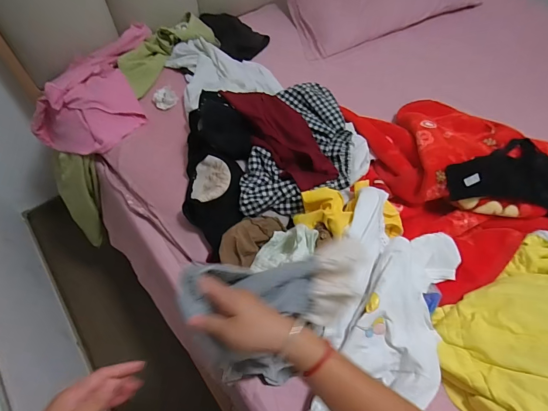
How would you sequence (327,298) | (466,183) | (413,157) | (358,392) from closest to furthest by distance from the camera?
1. (358,392)
2. (327,298)
3. (466,183)
4. (413,157)

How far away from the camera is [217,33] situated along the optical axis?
3.732 feet

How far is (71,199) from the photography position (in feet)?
3.402

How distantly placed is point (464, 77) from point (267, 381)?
117.7 centimetres

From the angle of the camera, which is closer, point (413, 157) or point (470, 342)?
point (470, 342)

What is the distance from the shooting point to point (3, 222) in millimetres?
1354

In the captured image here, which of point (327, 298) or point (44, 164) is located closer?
point (327, 298)

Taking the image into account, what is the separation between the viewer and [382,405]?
0.321 metres

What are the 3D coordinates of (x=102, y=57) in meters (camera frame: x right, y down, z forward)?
(-0.483, -0.418, 0.989)

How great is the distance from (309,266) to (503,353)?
42.7 cm

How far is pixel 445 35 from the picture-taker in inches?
48.28

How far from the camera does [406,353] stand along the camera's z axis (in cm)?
61.8

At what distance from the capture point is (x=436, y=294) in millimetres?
714

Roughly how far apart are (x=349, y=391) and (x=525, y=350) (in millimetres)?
474

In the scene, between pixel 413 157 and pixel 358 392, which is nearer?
pixel 358 392

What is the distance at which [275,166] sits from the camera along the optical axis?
797mm

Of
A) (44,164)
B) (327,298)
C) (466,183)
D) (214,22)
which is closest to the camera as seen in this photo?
(327,298)

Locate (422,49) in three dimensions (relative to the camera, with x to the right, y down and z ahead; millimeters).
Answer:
(527, -555, 1243)

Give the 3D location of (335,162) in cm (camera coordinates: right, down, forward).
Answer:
(14.3, -10.1, 81.3)

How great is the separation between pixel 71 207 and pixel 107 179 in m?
0.254

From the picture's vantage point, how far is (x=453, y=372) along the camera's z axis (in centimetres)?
62.8

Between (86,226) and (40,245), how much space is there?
44.0cm

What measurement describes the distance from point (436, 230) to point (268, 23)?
3.090ft
